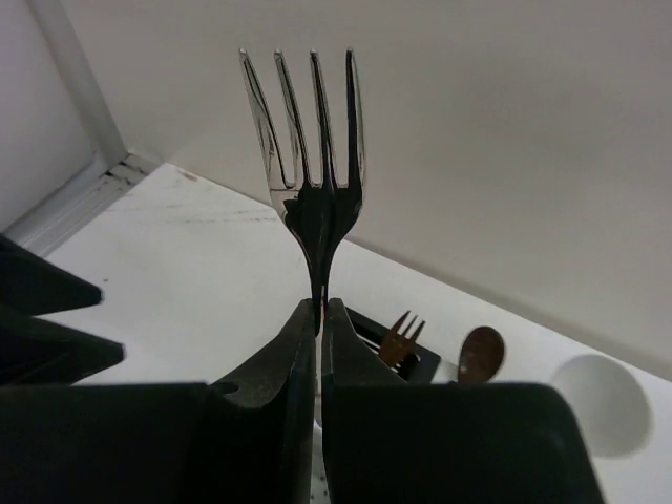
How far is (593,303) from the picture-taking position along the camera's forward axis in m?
0.469

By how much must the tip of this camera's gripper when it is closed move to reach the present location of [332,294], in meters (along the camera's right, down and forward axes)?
(-0.002, 0.031, 0.380)

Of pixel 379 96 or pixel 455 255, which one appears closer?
pixel 379 96

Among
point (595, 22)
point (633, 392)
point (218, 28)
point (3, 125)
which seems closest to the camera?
point (633, 392)

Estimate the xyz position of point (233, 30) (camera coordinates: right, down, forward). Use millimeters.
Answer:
(-108, -233, 427)

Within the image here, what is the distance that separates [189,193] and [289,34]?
31.3cm

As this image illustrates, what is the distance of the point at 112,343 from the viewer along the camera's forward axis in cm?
25.9

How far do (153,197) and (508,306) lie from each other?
52.5 centimetres

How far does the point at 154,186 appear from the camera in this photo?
0.633m

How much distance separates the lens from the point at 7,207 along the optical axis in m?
0.633

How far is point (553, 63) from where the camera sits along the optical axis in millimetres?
314

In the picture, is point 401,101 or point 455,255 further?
point 455,255

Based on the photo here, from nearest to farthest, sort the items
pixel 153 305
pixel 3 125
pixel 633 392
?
pixel 633 392 → pixel 153 305 → pixel 3 125

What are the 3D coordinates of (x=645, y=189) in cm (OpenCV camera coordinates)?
(26.3, -5.6, 35.0)

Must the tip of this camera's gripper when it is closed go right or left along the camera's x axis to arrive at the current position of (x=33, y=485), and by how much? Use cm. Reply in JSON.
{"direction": "left", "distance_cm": 1.7}

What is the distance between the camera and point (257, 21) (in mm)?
406

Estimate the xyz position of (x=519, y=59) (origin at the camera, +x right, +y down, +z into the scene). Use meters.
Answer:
(0.143, -0.154, 0.323)

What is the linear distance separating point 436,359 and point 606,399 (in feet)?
0.395

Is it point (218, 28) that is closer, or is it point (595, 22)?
point (595, 22)

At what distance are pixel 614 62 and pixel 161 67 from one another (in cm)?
48.7

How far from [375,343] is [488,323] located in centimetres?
21.4

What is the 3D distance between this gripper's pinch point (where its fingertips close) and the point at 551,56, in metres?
0.288

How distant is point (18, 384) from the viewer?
221 mm

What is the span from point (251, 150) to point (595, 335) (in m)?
0.495

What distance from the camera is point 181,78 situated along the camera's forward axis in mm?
514

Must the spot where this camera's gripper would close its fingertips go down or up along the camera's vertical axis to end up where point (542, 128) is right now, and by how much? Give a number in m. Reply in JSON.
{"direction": "up", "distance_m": 0.128}

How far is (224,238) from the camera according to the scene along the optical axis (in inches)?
22.70
